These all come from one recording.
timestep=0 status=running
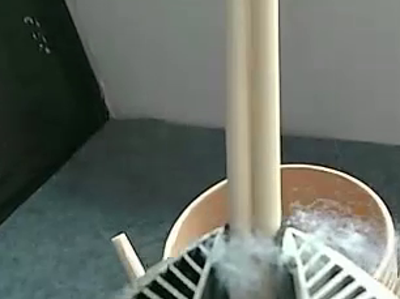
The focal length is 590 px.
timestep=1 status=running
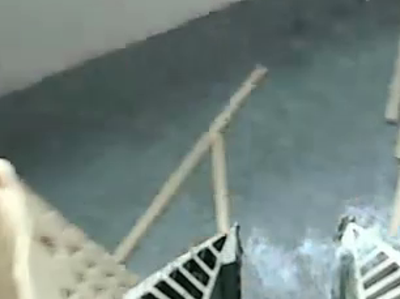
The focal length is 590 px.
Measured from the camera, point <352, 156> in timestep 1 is 351 millimetres away.
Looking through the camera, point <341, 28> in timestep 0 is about 476 millimetres away.
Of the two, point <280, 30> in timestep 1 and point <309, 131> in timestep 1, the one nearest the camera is point <309, 131> in timestep 1.
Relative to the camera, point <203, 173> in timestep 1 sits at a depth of 379 millimetres.
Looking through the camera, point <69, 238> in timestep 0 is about 508 millimetres away.
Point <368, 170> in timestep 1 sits 343 millimetres from the camera.
